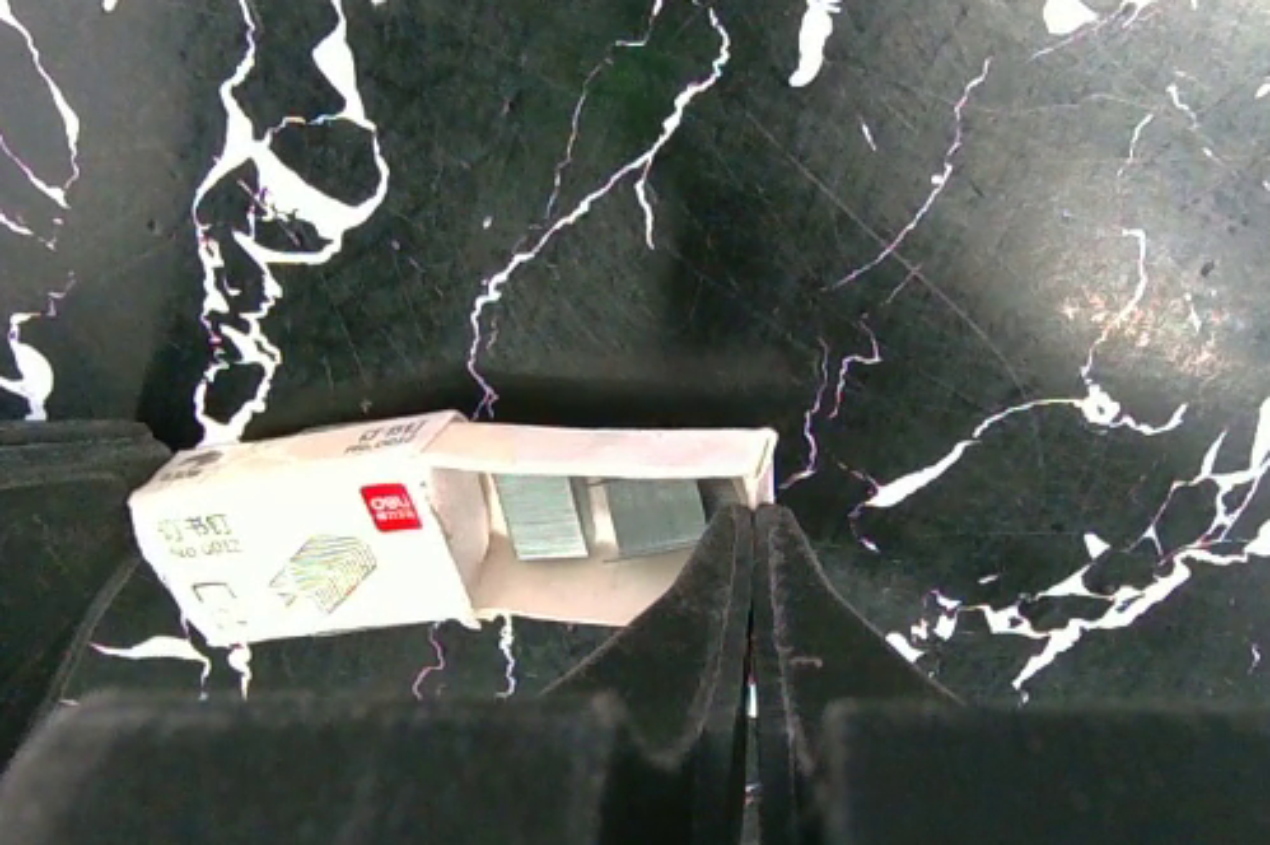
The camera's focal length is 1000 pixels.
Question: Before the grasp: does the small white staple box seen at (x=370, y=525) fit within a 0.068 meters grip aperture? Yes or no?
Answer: Yes.

